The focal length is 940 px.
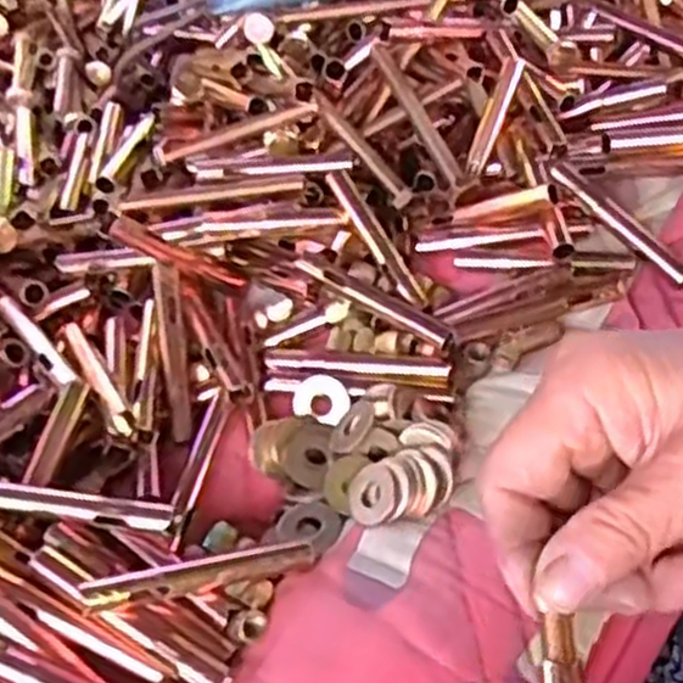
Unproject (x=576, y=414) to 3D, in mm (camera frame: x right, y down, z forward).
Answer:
(61, 19, 238)

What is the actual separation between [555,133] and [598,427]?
0.849 feet

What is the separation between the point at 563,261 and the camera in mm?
428

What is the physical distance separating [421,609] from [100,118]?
0.388 meters

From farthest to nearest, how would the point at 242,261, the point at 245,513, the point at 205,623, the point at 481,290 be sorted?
the point at 242,261 → the point at 481,290 → the point at 245,513 → the point at 205,623

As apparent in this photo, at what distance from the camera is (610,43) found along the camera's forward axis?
506 millimetres

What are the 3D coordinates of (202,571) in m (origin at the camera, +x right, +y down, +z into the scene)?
(-0.049, 0.083, 0.345)

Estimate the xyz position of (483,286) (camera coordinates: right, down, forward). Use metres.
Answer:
(0.067, -0.026, 0.440)

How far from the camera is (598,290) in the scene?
16.66 inches

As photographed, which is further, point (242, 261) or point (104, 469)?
point (242, 261)

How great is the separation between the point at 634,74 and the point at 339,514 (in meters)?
0.295

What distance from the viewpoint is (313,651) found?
0.331 metres

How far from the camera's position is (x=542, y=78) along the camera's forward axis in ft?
1.584

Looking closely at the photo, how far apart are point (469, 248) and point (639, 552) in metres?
0.243

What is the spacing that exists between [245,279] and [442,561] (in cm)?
19.1

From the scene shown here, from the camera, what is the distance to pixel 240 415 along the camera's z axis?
413mm

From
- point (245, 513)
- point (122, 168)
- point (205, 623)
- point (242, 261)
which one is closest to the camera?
point (205, 623)

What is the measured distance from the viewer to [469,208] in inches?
17.75

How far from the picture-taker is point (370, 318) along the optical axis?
0.436m

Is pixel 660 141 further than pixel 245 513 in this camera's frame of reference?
Yes

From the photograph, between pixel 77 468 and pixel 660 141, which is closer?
pixel 77 468

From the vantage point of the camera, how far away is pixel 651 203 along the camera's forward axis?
44.9 cm

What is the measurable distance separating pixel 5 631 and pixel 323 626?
10.9 centimetres
